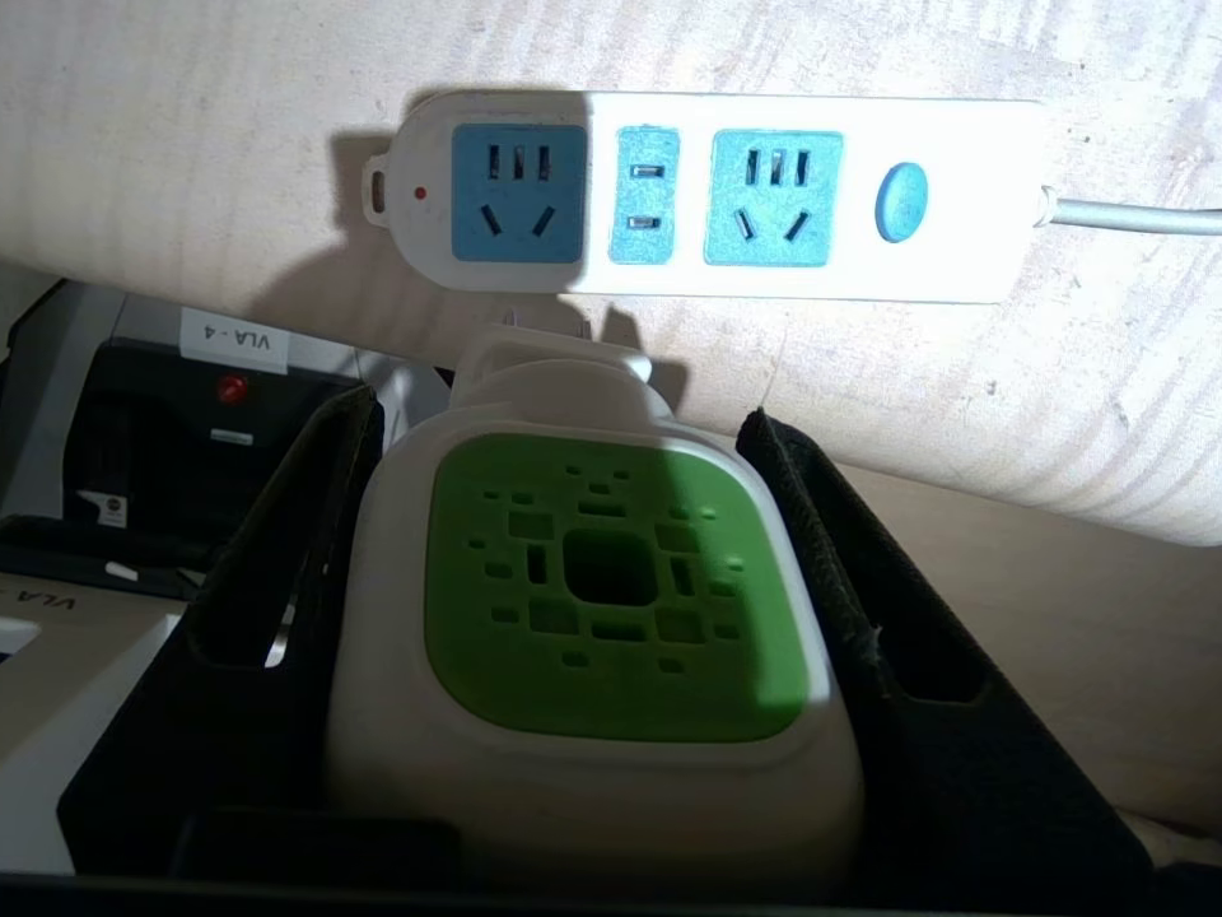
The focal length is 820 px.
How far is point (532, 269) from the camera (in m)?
0.212
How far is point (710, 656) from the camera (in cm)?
8.2
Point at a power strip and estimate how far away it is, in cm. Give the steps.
Pixel: (709, 192)
Edges: (832, 300), (837, 98)
Size in the image = √((837 - 832)² + (300 - 98)²) = 202 px
Real size ≈ 4.9 cm
Distance = focal length · real size / size in the image = 820 · 4.9 / 202 = 19.9 cm
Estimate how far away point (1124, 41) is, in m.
0.218
